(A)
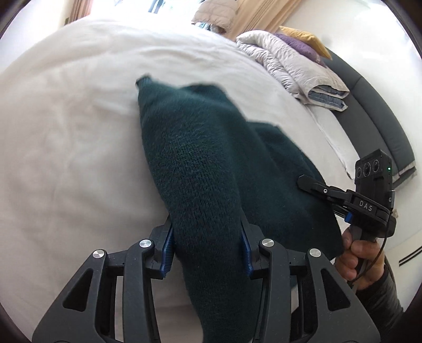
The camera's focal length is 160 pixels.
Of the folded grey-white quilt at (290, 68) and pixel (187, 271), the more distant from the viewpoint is the folded grey-white quilt at (290, 68).
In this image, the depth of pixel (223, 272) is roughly 4 inches.
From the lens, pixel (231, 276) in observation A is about 4 inches away.
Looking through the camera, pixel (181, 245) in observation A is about 4 inches away.
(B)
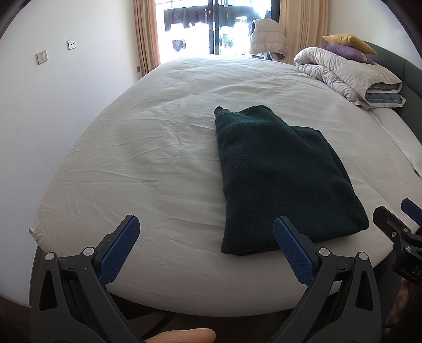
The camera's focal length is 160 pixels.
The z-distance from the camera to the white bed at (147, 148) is 10 inches.
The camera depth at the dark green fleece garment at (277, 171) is 7 inches.
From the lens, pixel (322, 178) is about 7 inches away.
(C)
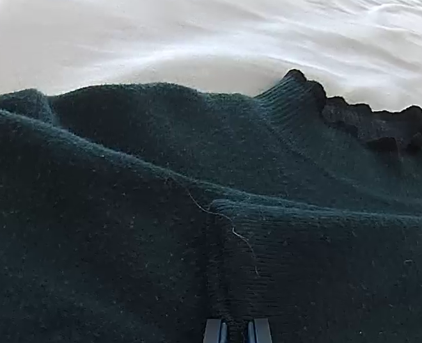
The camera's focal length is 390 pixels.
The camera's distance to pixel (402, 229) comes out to 7 inches.
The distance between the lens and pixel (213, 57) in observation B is 35 inches.
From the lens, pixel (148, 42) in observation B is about 63 inches away.
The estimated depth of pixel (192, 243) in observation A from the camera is 4 inches.
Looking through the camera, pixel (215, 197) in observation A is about 4 inches away.
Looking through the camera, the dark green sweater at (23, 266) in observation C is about 5 inches away.
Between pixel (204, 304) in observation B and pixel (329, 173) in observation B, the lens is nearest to pixel (204, 304) in observation B.
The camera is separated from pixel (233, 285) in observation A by 4 inches.
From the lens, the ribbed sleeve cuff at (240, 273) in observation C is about 6 inches away.
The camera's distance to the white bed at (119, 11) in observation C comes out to 13 inches.
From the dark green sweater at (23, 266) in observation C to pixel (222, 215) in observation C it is 3 inches.
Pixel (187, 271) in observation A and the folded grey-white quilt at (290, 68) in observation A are 50 inches apart.
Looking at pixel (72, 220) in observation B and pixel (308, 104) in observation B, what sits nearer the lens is pixel (72, 220) in observation B.
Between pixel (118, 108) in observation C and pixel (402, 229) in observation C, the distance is 6 inches.
